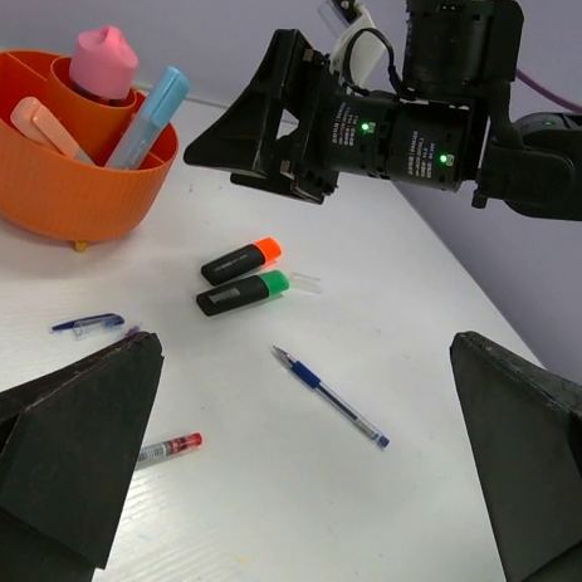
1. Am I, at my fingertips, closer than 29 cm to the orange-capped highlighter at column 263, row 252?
Nope
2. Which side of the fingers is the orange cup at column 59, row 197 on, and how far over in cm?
18.9 cm to the left
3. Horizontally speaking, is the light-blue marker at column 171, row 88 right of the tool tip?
Nope
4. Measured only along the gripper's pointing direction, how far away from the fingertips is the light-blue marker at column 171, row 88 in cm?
26.9 cm
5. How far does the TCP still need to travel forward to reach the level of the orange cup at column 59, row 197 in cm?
19.8 cm
